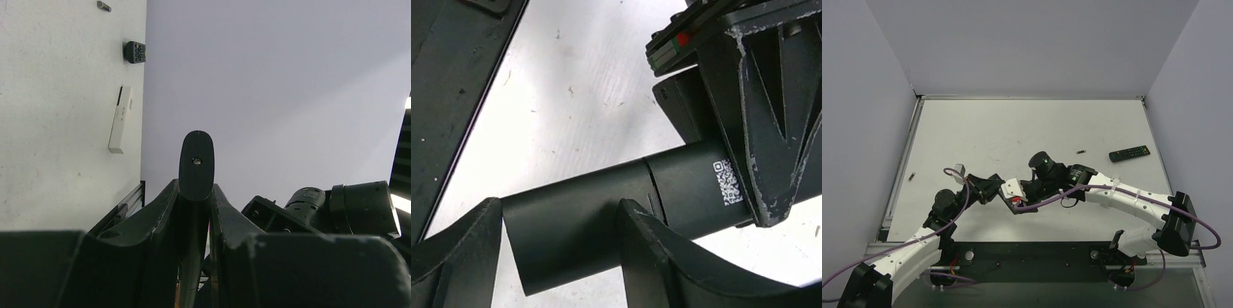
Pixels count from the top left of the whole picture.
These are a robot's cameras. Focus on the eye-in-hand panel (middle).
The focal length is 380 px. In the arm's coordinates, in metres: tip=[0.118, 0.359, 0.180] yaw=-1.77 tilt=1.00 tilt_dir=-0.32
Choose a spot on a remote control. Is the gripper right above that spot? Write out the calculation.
Remote control: at (577, 230)
Going straight down, the gripper lands at: (558, 210)
Offset right in the picture ~ 0.007 m
Offset up in the picture ~ -0.008 m
Picture right, in the arm's axes = (cos(yaw), sin(yaw)) = (cos(-1.77), sin(-1.77)) = (-0.198, -0.980)
Picture up, in the arm's axes = (-sin(yaw), cos(yaw)) = (0.980, -0.198)
Move = offset right * picture right + offset up * picture up = 0.007 * (-0.198, -0.980) + (-0.008) * (0.980, -0.198) = (-0.009, -0.005) m
Goal = tip + move = (0.118, 0.359) + (-0.009, -0.005) = (0.109, 0.354) m
Distance to move = sqrt((-0.009)**2 + (-0.005)**2) = 0.010 m
Lined up (within 0.02 m)? 0.010 < 0.02, so yes
